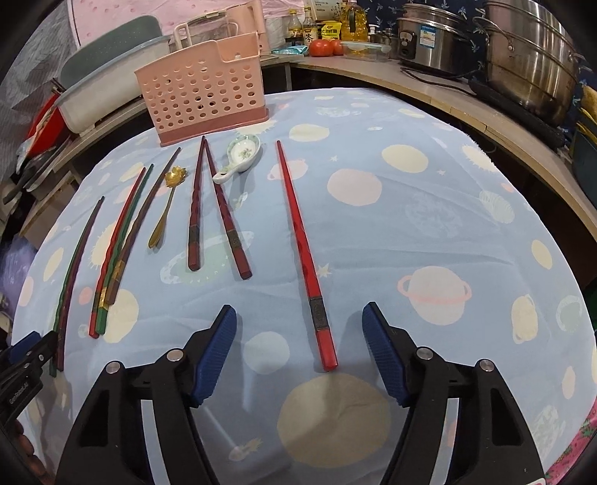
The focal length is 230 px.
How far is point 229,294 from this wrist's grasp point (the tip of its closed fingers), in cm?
4.6

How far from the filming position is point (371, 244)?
151 mm

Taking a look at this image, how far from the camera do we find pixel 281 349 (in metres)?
0.114

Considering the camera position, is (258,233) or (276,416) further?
(258,233)

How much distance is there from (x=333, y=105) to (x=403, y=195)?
24.9 centimetres

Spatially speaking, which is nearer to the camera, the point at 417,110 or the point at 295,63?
the point at 417,110

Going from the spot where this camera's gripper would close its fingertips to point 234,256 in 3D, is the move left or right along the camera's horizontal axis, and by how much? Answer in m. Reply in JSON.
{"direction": "left", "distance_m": 0.045}

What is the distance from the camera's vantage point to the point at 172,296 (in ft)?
0.450

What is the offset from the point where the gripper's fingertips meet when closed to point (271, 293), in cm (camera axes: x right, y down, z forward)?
(-1.8, -1.2, 0.5)

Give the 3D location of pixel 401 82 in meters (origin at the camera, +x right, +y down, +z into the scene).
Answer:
(0.213, -0.356, 0.357)

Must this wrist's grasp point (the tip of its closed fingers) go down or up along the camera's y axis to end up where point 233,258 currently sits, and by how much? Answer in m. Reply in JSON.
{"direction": "up", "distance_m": 0.032}

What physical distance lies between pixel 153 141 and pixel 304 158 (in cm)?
30.9

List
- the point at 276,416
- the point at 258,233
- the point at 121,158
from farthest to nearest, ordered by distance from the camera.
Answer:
the point at 121,158 > the point at 258,233 > the point at 276,416

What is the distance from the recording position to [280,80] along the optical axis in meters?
0.602

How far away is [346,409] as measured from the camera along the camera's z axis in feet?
0.299

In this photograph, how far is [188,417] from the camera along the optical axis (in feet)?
0.153

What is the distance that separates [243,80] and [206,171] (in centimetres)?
15.2

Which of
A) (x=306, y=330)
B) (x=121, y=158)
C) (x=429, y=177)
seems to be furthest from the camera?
(x=121, y=158)

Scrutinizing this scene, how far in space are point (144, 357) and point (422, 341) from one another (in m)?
0.167

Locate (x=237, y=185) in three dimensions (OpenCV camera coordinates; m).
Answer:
(-0.058, -0.060, 0.202)

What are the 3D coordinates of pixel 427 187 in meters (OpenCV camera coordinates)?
(0.116, -0.058, 0.184)

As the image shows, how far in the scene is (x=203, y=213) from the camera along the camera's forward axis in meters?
0.184

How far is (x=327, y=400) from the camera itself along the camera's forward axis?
9.5 cm

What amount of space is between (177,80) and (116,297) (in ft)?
0.946

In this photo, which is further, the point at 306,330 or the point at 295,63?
the point at 295,63

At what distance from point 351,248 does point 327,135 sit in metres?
0.171

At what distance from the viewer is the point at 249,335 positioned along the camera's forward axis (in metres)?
0.119
